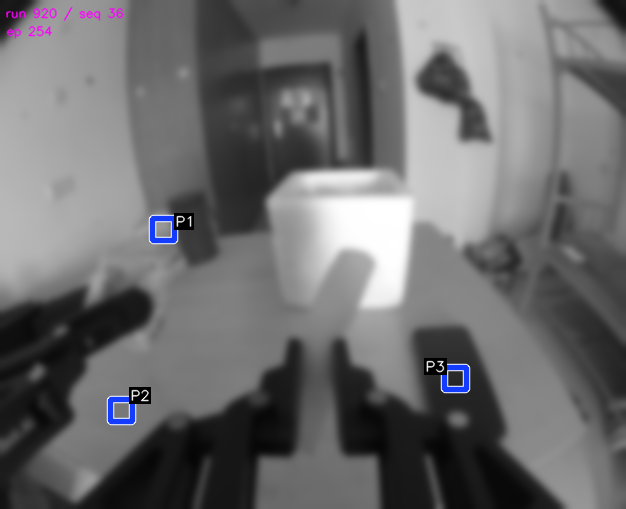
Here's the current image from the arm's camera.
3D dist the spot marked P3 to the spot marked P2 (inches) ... 15
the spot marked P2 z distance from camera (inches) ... 8
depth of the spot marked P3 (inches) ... 9
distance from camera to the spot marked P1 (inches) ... 58
